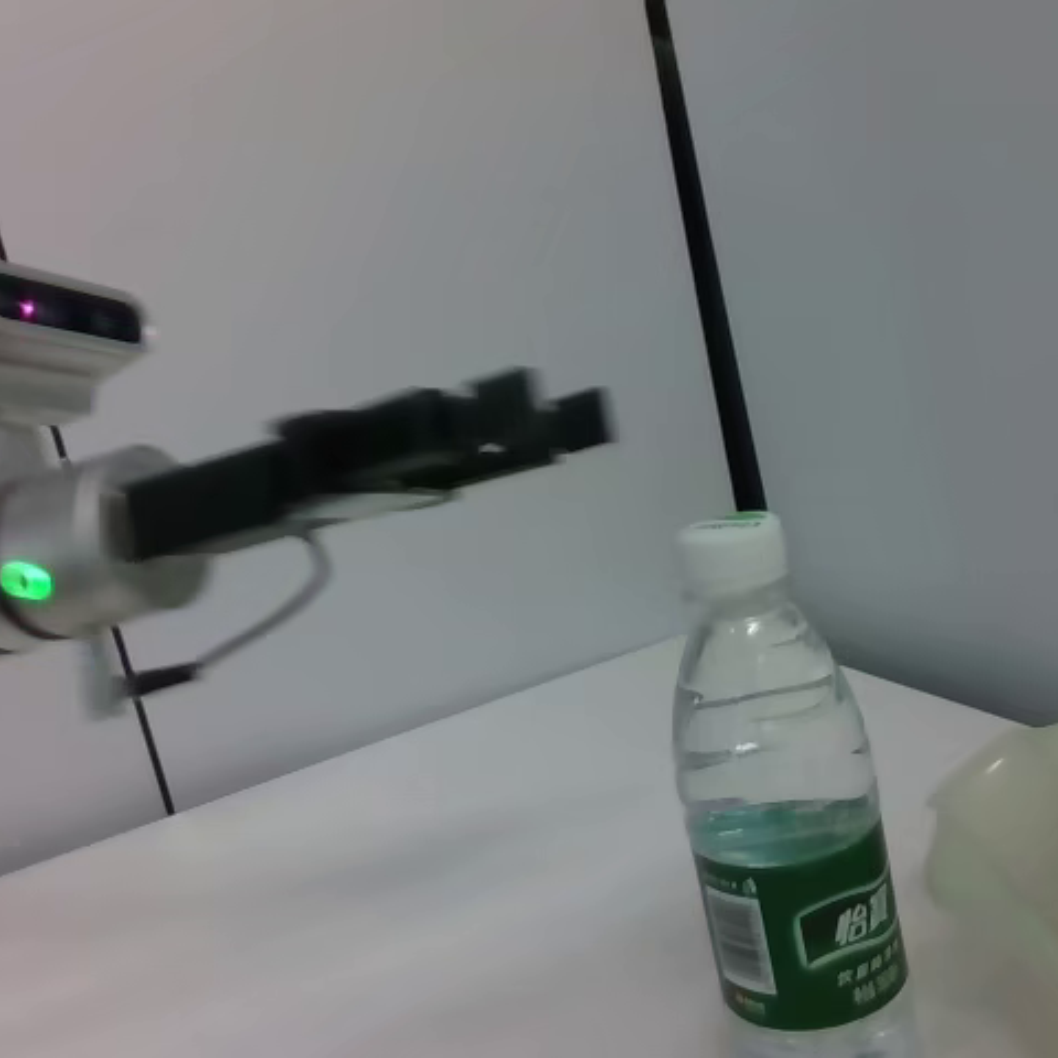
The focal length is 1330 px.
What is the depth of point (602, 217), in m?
0.843
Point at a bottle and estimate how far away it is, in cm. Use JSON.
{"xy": [776, 783], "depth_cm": 38.9}
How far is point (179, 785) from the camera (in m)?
0.783
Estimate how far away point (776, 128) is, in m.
0.745
